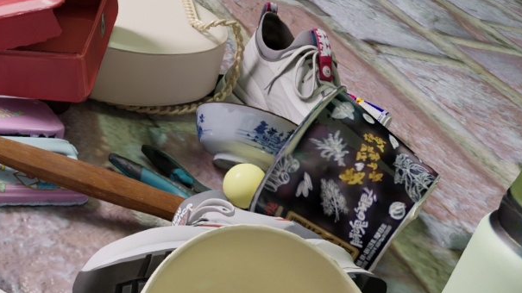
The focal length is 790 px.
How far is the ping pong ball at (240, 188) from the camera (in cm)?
70.1
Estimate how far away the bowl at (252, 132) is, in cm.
74.1
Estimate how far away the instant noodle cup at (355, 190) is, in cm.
65.9
